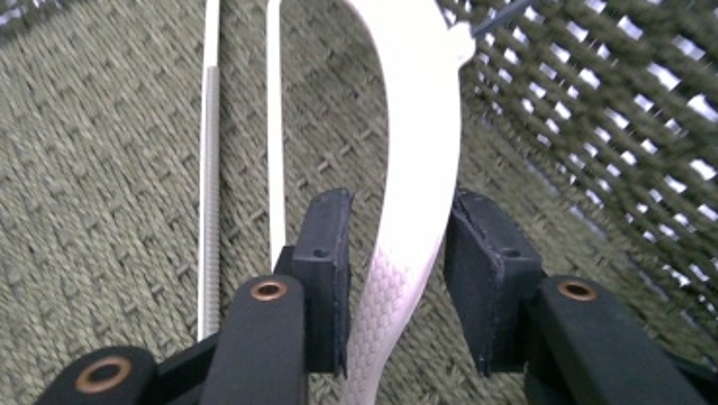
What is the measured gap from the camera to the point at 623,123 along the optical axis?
0.435 feet

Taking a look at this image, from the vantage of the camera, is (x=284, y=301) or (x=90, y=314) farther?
(x=90, y=314)

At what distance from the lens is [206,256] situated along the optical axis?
17.9cm

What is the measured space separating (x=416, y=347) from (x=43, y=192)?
18.6 cm

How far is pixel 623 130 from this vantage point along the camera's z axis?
135mm

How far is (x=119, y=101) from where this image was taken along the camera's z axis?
212mm

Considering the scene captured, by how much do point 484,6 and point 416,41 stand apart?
0.09 metres

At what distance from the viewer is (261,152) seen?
0.20m

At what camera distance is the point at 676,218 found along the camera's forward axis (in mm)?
140

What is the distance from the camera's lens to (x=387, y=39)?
0.265ft

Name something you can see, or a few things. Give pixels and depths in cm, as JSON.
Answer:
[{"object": "basket", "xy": [61, 208], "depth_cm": 19.5}]

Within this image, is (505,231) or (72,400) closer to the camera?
(72,400)

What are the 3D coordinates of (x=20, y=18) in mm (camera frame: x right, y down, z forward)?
(-190, -103, 232)

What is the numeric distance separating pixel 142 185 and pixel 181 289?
0.06m

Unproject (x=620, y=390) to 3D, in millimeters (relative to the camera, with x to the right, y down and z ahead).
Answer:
(31, 22, 50)

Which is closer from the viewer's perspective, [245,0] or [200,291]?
[200,291]

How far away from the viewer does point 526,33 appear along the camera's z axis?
0.14m

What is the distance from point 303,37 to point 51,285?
16.5 cm
